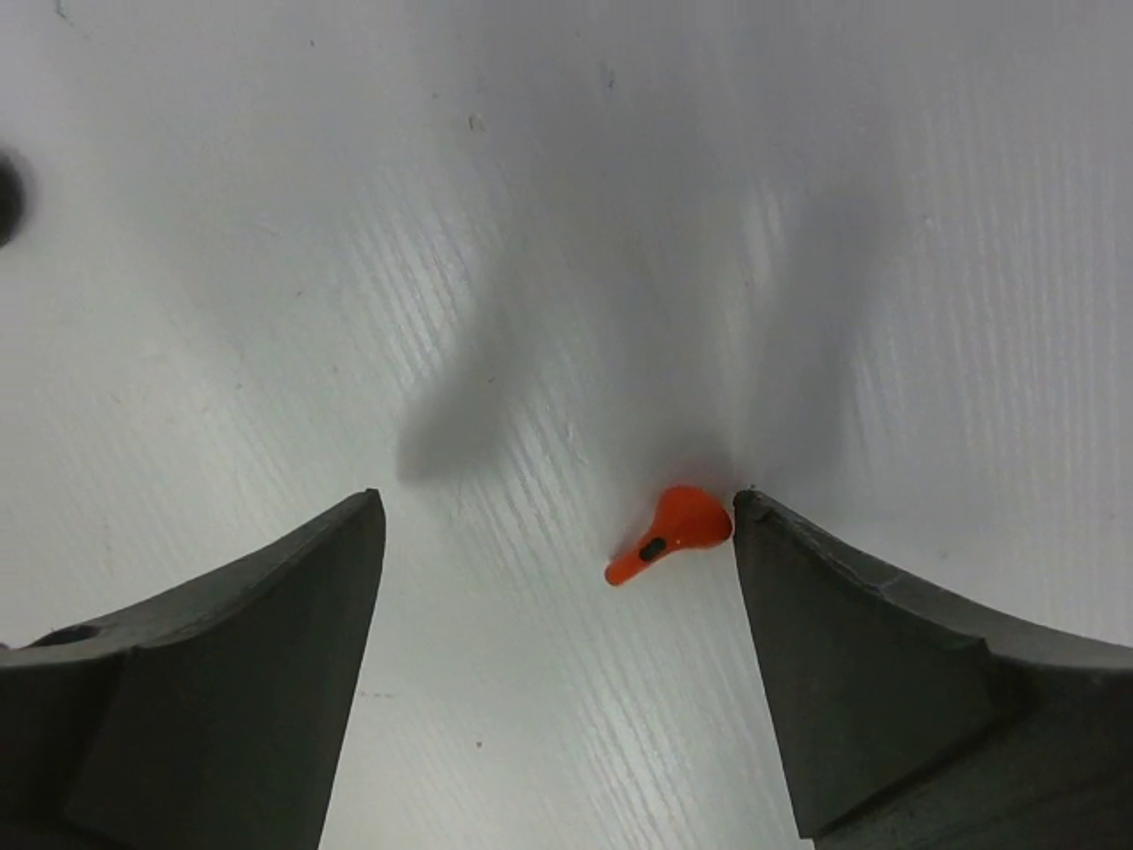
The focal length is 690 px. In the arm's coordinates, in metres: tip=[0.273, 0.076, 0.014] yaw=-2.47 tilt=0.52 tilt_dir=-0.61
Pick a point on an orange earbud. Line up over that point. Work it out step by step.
Orange earbud: at (691, 517)
Going straight down, the gripper lands at: (562, 491)
Offset right in the image ≈ 0.029 m
Offset up in the image ≈ -0.002 m
Image right, in the arm's axes = (cos(yaw), sin(yaw)) = (cos(-2.47), sin(-2.47)) = (-0.783, -0.622)
Image up, in the arm's axes = (-sin(yaw), cos(yaw)) = (0.622, -0.783)
Move = offset right · image right + offset up · image up = 0.029 · (-0.783, -0.622) + (-0.002) · (0.622, -0.783) = (-0.024, -0.016) m
Goal = tip + move = (0.273, 0.076) + (-0.024, -0.016) = (0.249, 0.060) m
Length of the move = √((-0.024)² + (-0.016)²) = 0.029 m
Lined up already (within 0.02 m)? 0.029 ≥ 0.02, so no
